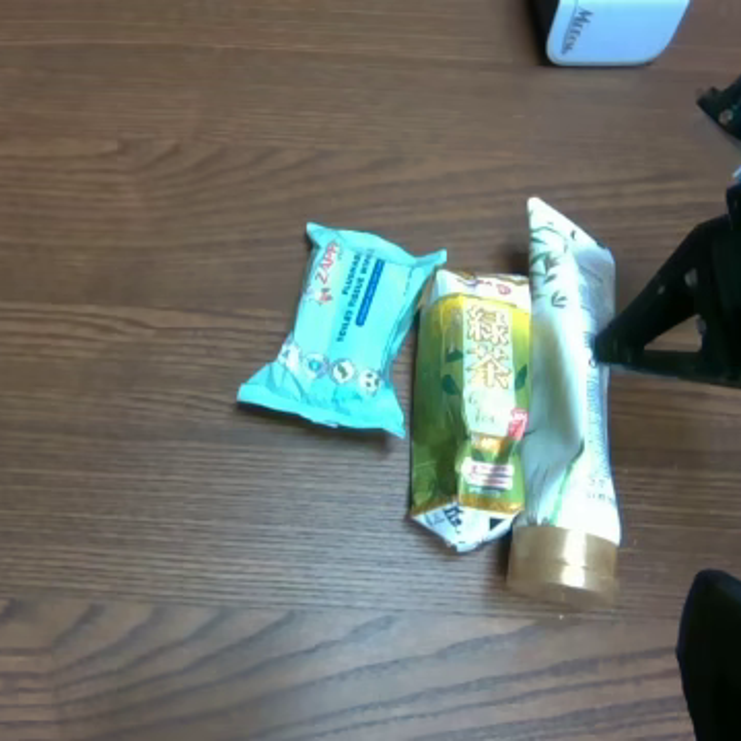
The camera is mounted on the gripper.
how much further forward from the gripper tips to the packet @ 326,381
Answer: about 234 millimeters
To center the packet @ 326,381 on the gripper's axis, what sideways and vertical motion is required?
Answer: right 4 millimeters; down 83 millimeters
